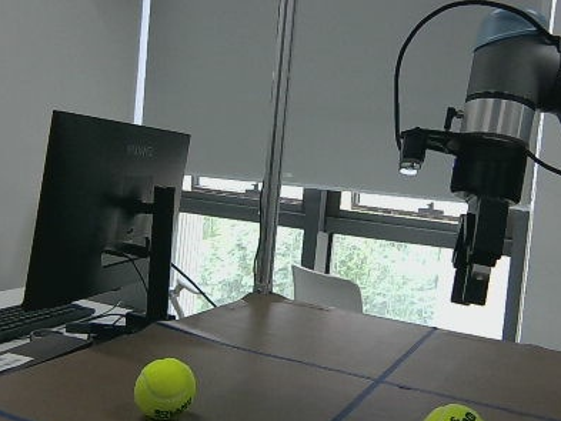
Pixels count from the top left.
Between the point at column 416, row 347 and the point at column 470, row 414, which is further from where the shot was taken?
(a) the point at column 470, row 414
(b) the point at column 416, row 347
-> b
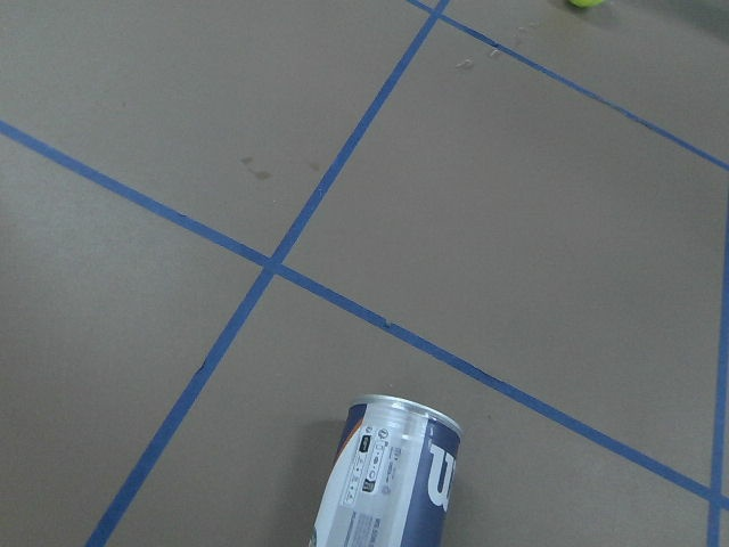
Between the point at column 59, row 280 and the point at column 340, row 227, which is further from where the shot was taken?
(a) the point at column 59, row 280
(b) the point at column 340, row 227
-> b
